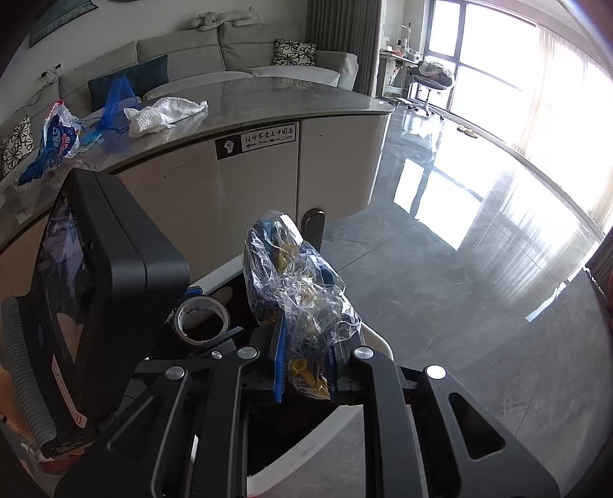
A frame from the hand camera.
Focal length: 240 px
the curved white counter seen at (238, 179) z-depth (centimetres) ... 30.2
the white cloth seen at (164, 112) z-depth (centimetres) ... 23.8
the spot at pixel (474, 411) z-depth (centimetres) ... 4.3
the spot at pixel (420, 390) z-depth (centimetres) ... 6.1
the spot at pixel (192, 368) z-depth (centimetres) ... 7.0
